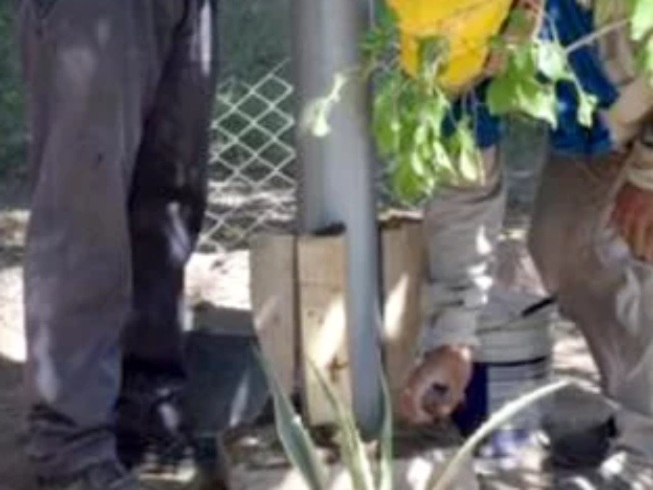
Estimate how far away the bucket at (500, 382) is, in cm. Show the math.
Endpoints: (538, 295), (486, 460)
Physical size ≈ 33.8 cm
Apparent size = √((538 − 486)² + (460 − 295)²) = 173 px
Focal length ≈ 2840 px
Depth = focal length × physical size ÷ apparent size = 2840 × 33.8 ÷ 173 = 554.9 cm
